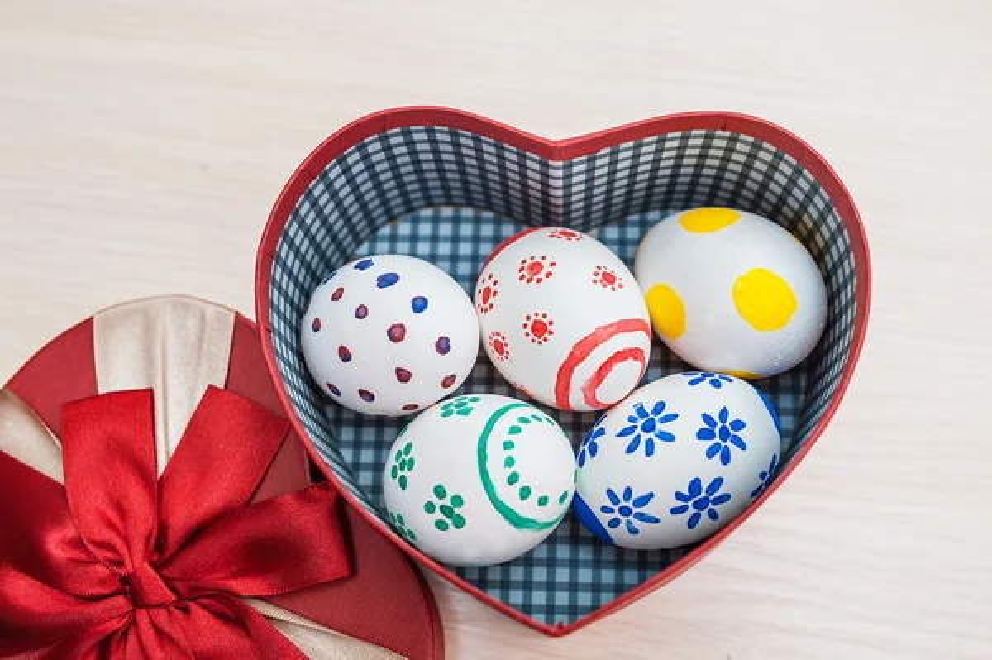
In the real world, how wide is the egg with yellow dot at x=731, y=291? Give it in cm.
4.5
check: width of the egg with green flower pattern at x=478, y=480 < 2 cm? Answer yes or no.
no
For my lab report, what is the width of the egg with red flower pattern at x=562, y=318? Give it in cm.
4.5
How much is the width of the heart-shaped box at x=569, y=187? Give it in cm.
17.6
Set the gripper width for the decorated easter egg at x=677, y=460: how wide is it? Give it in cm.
4.4
